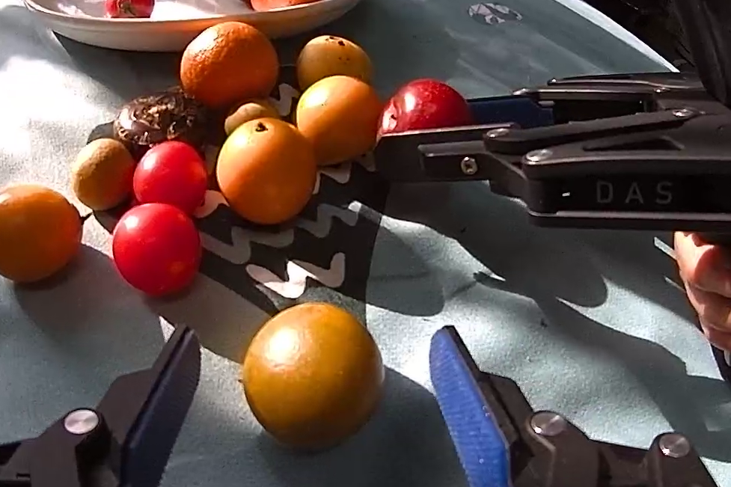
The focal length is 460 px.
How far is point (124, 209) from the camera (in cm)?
17.3
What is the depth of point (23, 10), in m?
0.27
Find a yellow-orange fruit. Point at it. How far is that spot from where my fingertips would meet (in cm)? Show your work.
Where the fingertips would meet: at (312, 334), depth ≈ 13.1 cm
Yellow-orange fruit: at (312, 374), depth ≈ 10.6 cm
Forward = object depth - fingertip depth = 10.6 - 13.1 = -2.5 cm
Right of the fingertips ≈ 0.0 cm
Down from the fingertips ≈ 0.4 cm
Straight-line distance = √(forward² + right² + down²) = √((-2.5)² + 0.0² + 0.4²) = 2.5 cm
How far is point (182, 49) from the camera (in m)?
0.23
